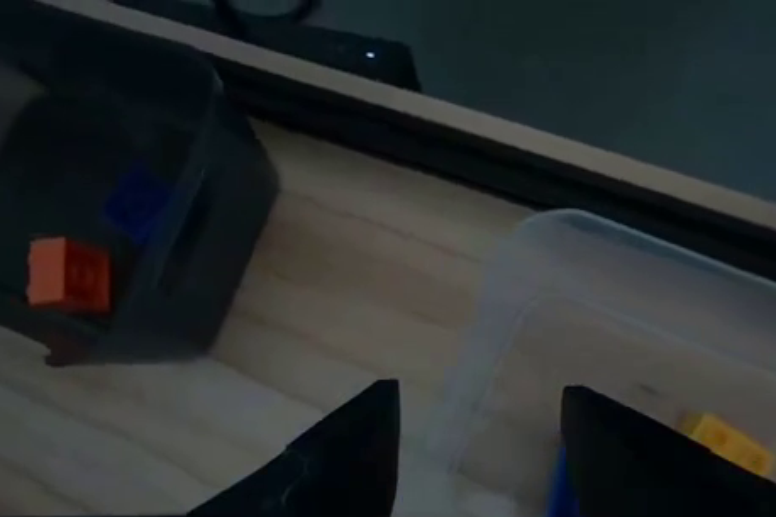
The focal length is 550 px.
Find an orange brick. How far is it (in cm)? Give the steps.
Pixel: (66, 263)
Edge pixels: (67, 311), (71, 242)
Size in the image = √((71 − 67)² + (311 − 242)²) = 69 px
True size ≈ 3.5 cm
Distance from the camera = focal length × true size / size in the image = 550 × 3.5 / 69 = 27.9 cm
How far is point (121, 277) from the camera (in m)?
0.298
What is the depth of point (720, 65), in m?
1.157
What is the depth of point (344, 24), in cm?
127.6
